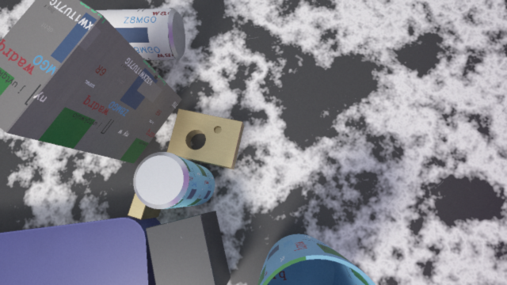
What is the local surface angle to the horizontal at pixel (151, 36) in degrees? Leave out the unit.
33

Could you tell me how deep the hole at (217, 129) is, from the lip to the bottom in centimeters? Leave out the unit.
1

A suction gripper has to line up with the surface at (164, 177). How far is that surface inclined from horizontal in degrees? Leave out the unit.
0

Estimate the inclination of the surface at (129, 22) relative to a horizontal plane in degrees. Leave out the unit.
1

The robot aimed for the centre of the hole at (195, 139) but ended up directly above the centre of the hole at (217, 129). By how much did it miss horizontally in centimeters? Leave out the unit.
3

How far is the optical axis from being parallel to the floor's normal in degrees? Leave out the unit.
11

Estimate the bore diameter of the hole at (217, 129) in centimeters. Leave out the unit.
1

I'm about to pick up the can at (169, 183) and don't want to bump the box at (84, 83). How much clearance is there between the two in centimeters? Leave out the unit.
6

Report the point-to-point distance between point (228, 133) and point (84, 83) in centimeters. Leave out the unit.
18

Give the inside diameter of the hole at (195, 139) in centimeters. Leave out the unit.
3

